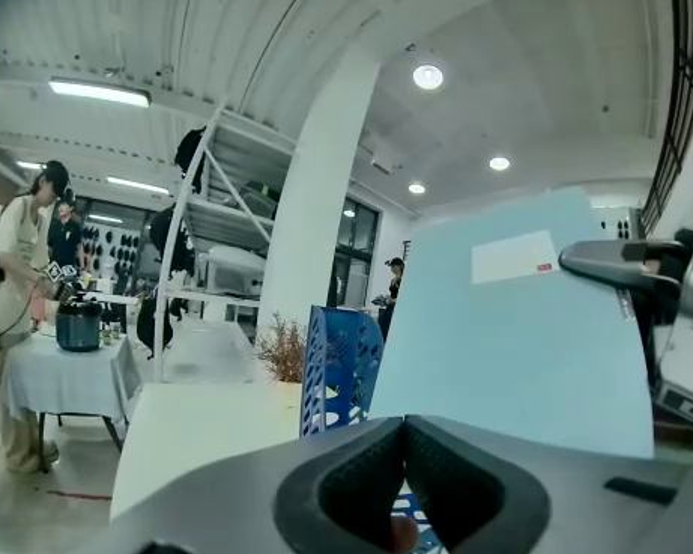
- the folder located at (517, 354) camera range: 149 mm.
- depth reading for the file holder located at (332, 369): 357 mm.
- the spot at pixel (474, 191) depth estimate: 6395 mm.
- the spot at pixel (277, 292) z distance from camera: 999 mm.
- distance camera to the spot at pixel (421, 151): 5751 mm.
- farther item, the spot at pixel (504, 210) vs the spot at pixel (417, 101): The spot at pixel (417, 101).
- the spot at pixel (290, 386) depth value: 599 mm.
